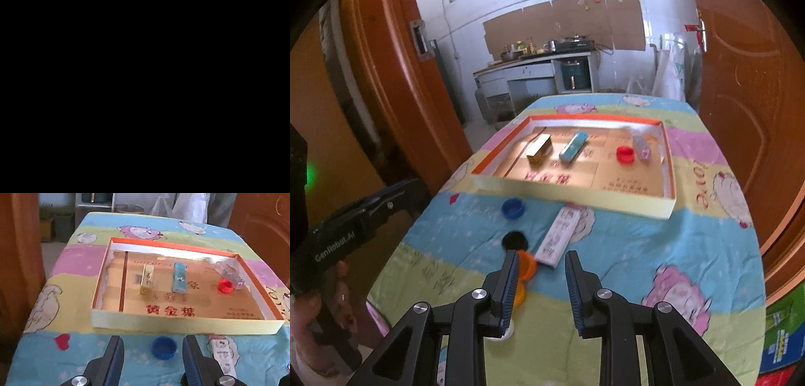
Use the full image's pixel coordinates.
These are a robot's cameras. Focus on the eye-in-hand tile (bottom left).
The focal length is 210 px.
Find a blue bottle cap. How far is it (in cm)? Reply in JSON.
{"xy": [164, 347], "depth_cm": 25.7}
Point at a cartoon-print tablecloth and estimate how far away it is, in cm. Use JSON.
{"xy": [49, 367], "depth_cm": 20.5}
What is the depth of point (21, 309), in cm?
25.3
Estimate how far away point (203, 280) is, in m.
0.401
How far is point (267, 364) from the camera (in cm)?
25.7
